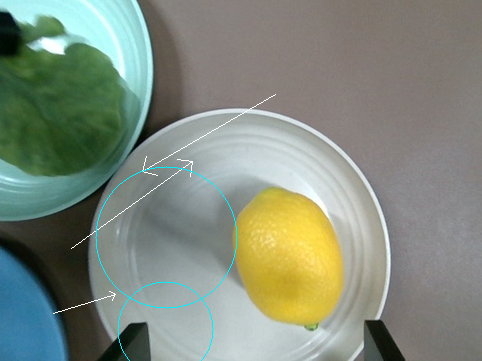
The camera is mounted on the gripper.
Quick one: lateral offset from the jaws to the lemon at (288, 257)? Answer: right 1.5 centimetres
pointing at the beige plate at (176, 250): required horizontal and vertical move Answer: left 6.2 centimetres / up 0.8 centimetres
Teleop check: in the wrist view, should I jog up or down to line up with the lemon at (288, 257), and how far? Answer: up 2.2 centimetres
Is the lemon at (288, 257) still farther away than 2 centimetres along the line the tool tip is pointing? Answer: yes
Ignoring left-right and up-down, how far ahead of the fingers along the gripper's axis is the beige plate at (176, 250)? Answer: ~9.7 centimetres
